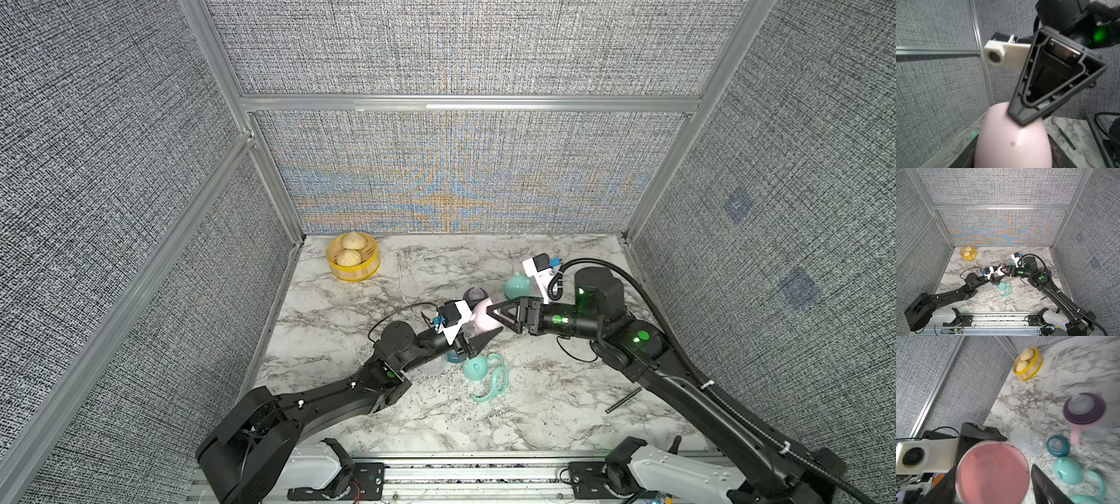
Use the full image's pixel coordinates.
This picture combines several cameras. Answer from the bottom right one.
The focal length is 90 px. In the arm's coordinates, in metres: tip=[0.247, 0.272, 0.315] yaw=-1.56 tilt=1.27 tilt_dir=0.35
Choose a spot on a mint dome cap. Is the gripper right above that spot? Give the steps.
Mint dome cap: at (1068, 470)
Where the gripper would land: (1075, 487)
Offset right in the picture ≈ 0.009 m, ignoring height (the point only appears left of the landing spot because of the viewpoint)
Offset up in the picture ≈ 0.032 m
Picture right, in the arm's axes = (cos(yaw), sin(yaw)) = (cos(-1.56), sin(-1.56)) = (0.011, -1.000)
Picture up, in the arm's axes = (-sin(yaw), cos(yaw)) = (1.000, 0.011)
Move = offset right · picture right + offset up · picture up = 0.009 · (0.011, -1.000) + 0.032 · (1.000, 0.011) = (0.032, -0.009) m
Target = tip + move = (0.247, 0.272) + (0.032, -0.009) = (0.279, 0.263) m
Distance to move = √(0.032² + (-0.009)²) = 0.033 m
Lined up (within 0.02 m)? 0.033 ≥ 0.02, so no
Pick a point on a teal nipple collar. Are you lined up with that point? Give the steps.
Teal nipple collar: at (1057, 445)
Where the gripper would land: (1075, 487)
Offset right in the picture ≈ 0.003 m
Offset up in the picture ≈ 0.104 m
Picture right, in the arm's axes = (cos(yaw), sin(yaw)) = (cos(-1.56), sin(-1.56)) = (0.011, -1.000)
Picture up, in the arm's axes = (-sin(yaw), cos(yaw)) = (1.000, 0.011)
Move = offset right · picture right + offset up · picture up = 0.003 · (0.011, -1.000) + 0.104 · (1.000, 0.011) = (0.104, -0.002) m
Target = tip + move = (0.247, 0.272) + (0.104, -0.002) = (0.351, 0.270) m
Distance to move = √(0.104² + (-0.002)²) = 0.104 m
Lined up (within 0.02 m)? 0.104 ≥ 0.02, so no
